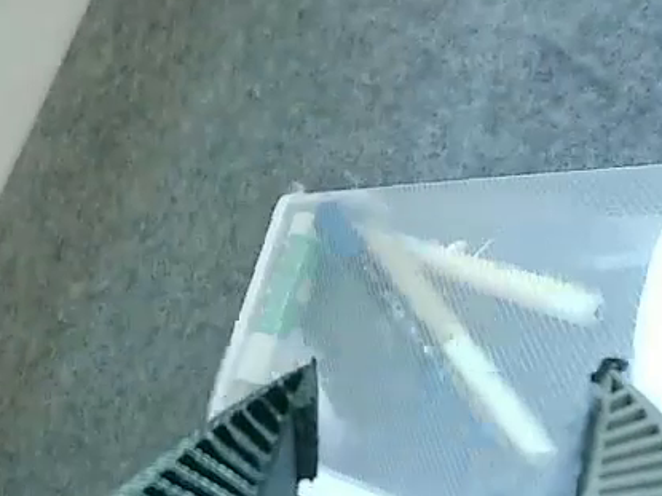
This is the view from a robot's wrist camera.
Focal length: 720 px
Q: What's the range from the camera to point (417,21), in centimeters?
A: approximately 34.5 cm
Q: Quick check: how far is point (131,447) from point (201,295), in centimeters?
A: approximately 8.2 cm
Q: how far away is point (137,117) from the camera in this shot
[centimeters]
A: approximately 40.8 cm
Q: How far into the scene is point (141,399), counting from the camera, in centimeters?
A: approximately 36.2 cm
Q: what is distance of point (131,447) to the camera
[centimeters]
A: approximately 35.7 cm
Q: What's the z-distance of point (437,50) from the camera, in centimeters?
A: approximately 33.7 cm
